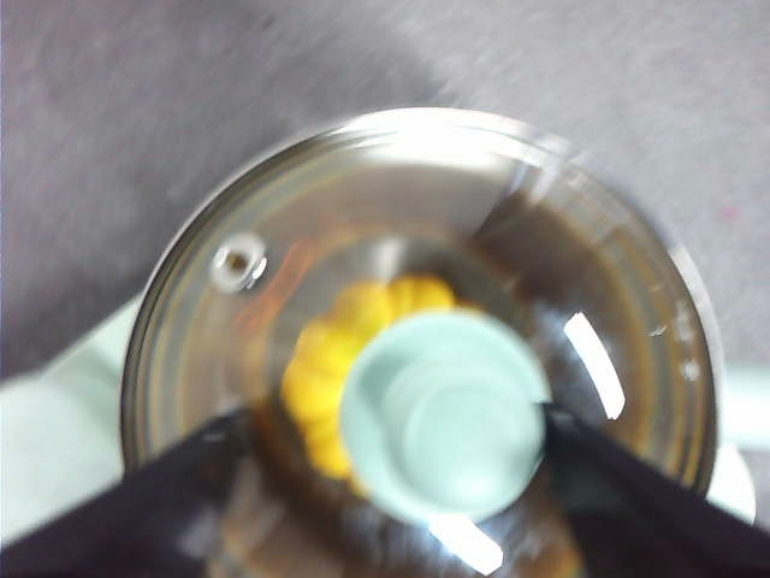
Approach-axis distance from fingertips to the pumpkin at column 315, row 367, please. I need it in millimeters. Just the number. 47
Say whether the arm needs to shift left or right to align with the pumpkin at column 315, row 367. left
